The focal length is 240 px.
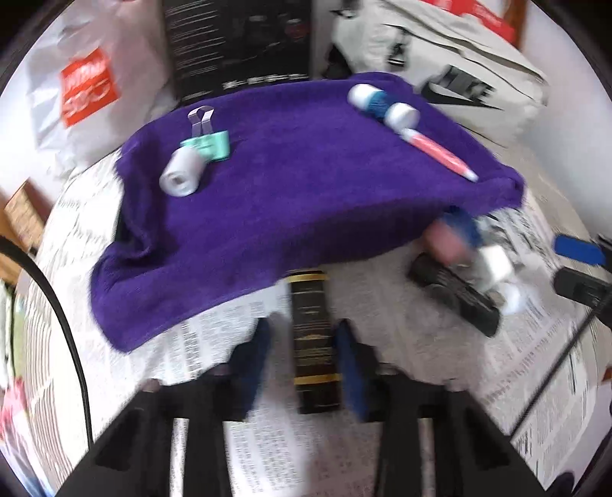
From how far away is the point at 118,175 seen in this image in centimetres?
13.4

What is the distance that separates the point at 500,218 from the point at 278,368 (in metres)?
0.238

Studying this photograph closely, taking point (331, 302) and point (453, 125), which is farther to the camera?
point (453, 125)

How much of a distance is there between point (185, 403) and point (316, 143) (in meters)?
0.216

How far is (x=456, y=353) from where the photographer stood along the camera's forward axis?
115 millimetres

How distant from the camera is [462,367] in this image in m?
0.110

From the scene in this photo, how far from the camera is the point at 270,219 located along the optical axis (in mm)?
155

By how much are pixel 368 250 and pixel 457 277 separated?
63mm

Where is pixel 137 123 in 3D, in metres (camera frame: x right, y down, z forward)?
(-0.226, -0.194, 0.217)

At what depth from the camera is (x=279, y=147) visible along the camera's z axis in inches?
7.59

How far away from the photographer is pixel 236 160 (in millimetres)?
184

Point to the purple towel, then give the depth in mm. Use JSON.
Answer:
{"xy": [291, 199], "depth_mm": 163}

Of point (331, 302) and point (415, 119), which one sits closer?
point (331, 302)

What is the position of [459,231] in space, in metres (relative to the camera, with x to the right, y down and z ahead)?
(0.100, -0.021, 0.124)

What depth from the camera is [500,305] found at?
12.2 centimetres

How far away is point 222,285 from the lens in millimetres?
115

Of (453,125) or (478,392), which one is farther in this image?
(453,125)

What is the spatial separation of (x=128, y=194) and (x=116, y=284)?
0.077 m
